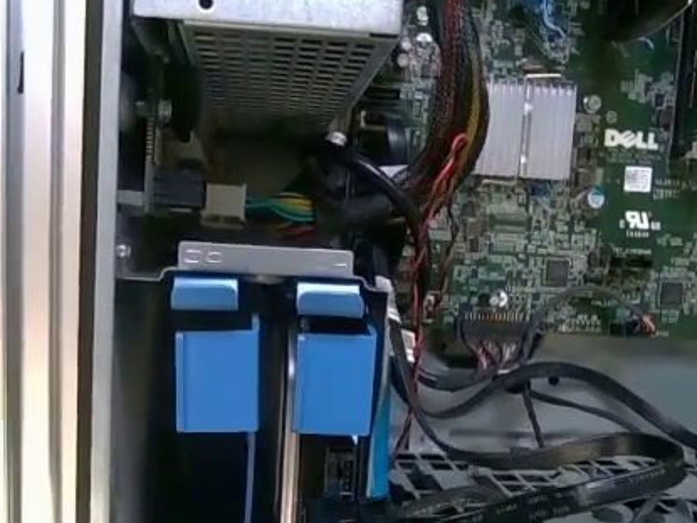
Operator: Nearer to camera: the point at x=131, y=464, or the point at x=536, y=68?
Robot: The point at x=131, y=464.
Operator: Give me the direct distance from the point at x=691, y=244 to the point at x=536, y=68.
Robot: 11.3 cm.
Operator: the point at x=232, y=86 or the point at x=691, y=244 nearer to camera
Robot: The point at x=232, y=86.
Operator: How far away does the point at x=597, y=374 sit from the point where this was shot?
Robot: 33.5 cm.
